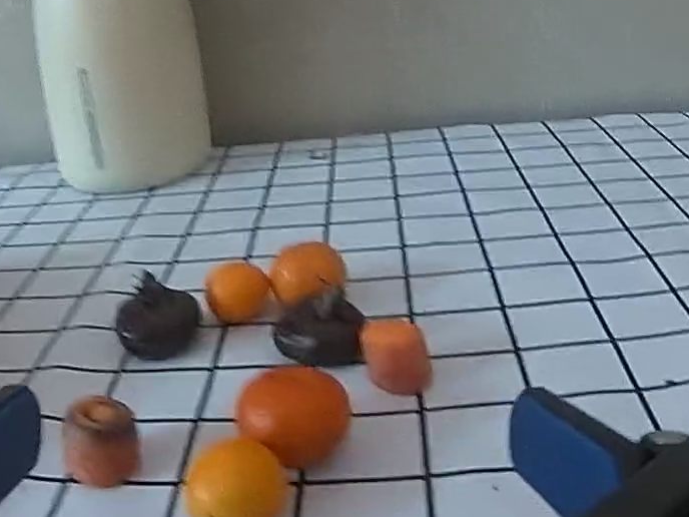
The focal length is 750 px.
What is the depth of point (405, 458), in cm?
27.3
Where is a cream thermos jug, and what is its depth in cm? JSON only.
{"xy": [116, 40], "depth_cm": 54.8}
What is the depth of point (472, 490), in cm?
25.0
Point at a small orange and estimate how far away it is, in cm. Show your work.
Pixel: (294, 411)
Edge pixels: (251, 379), (340, 443)
Size in the image = √((340 − 251)² + (443 − 379)²) = 110 px
True size ≈ 4.0 cm
Distance = focal length × true size / size in the image = 750 × 4.0 / 110 = 27.3 cm
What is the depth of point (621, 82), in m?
0.636
